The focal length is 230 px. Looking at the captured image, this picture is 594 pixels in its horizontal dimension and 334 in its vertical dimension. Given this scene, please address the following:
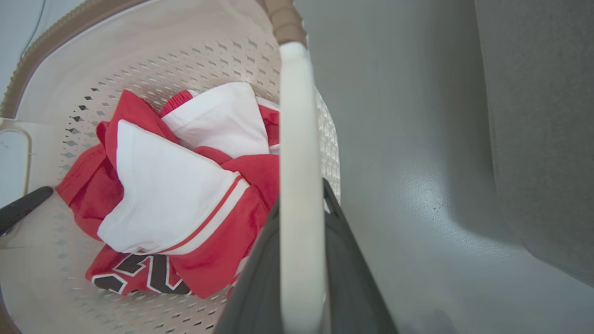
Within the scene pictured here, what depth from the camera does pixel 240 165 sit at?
18.3 centimetres

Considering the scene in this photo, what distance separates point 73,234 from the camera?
0.664ft

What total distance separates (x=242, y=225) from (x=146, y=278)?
0.11m

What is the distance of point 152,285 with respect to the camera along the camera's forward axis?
0.20 metres

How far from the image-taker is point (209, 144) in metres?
0.20

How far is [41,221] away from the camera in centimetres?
19.1

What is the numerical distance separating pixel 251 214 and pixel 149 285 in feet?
0.40

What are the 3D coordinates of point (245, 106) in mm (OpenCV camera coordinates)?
(-42, -49, 188)

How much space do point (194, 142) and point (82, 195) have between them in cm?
11.6

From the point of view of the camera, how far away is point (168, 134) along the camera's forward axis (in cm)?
19.2

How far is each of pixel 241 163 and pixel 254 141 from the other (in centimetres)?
2.4

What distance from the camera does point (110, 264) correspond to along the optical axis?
188 mm

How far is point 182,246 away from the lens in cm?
17.8

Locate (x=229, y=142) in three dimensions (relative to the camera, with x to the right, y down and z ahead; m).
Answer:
(-0.058, -0.020, 0.195)

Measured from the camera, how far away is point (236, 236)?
173 mm

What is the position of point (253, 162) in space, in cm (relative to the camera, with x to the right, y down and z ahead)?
(-3.5, -0.2, 18.3)
